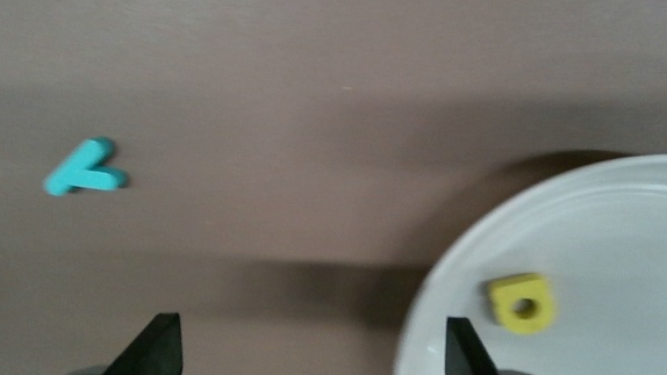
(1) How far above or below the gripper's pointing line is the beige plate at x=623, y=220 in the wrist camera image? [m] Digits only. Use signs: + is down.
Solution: -0.033
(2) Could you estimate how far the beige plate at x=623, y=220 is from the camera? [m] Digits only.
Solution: 0.188
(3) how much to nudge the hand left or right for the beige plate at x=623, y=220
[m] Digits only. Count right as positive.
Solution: 0.128
